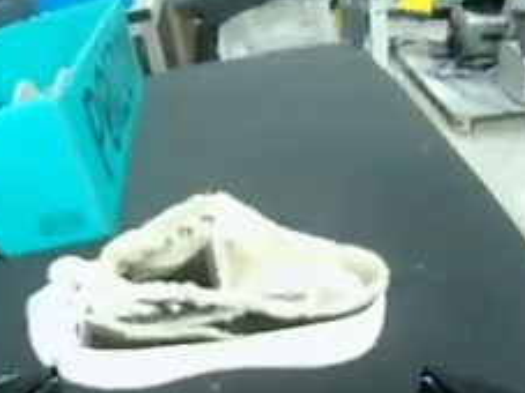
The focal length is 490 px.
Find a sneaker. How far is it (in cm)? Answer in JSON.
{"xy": [156, 315], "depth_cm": 29.8}
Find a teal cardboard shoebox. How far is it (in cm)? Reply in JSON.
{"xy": [1, 158], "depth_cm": 40.4}
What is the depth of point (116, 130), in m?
0.558
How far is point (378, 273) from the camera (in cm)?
32.2
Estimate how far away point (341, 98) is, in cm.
63.9
